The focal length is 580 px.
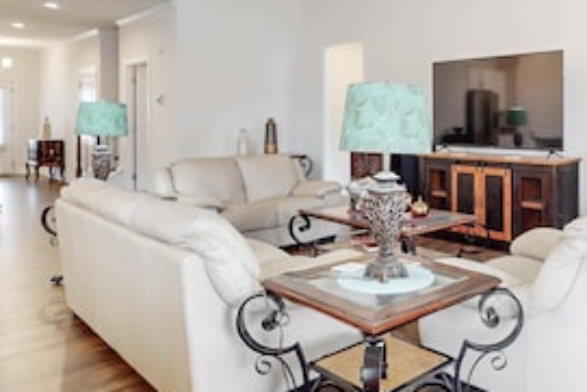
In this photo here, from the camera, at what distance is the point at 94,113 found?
5.38 m

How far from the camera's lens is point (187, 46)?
292 inches

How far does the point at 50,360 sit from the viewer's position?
138 inches

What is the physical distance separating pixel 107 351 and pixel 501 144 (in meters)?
3.46

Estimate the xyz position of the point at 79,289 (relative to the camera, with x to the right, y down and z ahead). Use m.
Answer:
(-1.14, 0.49, 3.82)

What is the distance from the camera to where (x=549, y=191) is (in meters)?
4.55

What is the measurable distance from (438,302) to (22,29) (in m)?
10.5

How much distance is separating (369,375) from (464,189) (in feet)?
11.7

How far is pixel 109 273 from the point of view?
10.5ft

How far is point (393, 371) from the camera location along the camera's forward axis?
7.50 feet

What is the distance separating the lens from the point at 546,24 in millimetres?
4829

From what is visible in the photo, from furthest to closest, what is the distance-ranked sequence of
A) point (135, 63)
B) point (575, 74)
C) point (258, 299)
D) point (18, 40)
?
point (18, 40)
point (135, 63)
point (575, 74)
point (258, 299)

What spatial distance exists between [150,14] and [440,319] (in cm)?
687

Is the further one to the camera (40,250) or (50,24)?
(50,24)

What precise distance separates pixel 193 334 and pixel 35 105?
12.8m

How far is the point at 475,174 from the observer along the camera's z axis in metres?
5.09

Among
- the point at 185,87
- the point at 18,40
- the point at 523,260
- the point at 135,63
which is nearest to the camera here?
the point at 523,260

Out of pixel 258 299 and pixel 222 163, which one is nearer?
pixel 258 299

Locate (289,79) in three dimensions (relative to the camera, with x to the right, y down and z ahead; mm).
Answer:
(-3, -1635, 8194)

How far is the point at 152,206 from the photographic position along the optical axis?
2796 millimetres

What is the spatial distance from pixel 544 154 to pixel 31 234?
17.5 ft

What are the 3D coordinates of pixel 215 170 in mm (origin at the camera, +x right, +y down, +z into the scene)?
(-648, -270, 5753)

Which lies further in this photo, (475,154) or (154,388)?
(475,154)
